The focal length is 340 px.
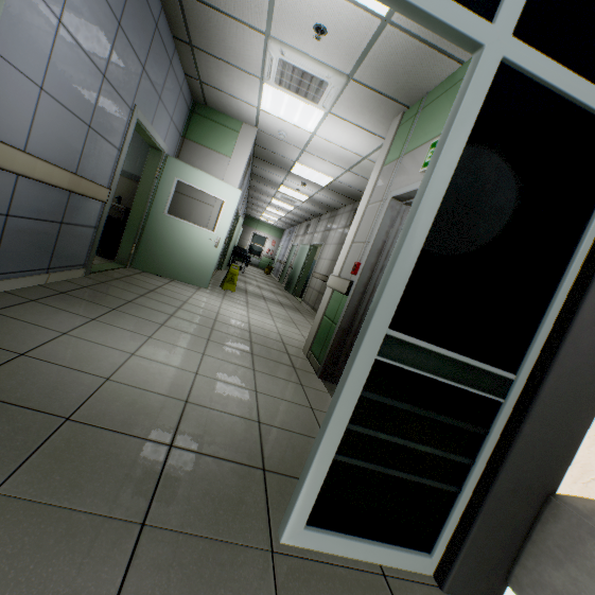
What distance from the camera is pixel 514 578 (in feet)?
4.56

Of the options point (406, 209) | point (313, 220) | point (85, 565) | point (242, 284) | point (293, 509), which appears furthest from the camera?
point (313, 220)

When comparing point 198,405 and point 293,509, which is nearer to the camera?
point 293,509

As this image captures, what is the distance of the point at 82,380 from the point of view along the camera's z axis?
6.39 feet

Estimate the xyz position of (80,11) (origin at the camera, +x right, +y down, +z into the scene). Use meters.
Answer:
(-1.68, -2.20, 2.63)

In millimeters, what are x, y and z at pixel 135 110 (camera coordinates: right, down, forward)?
(-1962, -2247, 4105)

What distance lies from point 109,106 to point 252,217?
21191mm

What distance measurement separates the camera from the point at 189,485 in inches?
57.7

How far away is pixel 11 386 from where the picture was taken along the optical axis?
5.41 feet

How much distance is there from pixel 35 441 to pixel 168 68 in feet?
16.7

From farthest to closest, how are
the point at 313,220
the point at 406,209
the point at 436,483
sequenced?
the point at 313,220
the point at 406,209
the point at 436,483

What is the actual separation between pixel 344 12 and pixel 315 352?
3425mm

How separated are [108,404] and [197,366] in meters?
1.01

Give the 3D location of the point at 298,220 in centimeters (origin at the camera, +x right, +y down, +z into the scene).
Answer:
(3, -383, 1701)

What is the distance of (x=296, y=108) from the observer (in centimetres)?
521

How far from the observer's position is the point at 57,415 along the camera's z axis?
5.18 feet

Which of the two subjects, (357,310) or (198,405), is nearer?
(198,405)

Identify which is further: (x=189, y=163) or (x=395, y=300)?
(x=189, y=163)

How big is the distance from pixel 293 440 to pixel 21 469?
4.69 feet

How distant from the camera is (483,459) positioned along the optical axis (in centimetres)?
145

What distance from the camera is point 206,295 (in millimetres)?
6197

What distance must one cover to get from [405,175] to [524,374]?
8.60 feet

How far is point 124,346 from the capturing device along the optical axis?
2.64 metres
